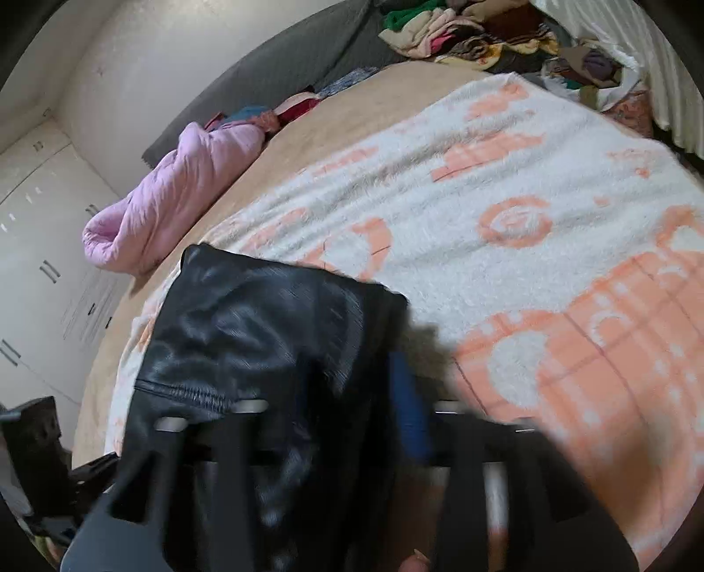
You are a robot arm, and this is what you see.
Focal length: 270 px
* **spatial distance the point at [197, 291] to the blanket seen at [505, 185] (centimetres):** 27.3
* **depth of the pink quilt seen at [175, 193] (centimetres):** 79.0
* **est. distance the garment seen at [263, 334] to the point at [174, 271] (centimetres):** 58.1
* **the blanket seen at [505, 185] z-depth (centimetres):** 20.4
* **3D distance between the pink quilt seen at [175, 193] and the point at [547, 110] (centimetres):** 107.1
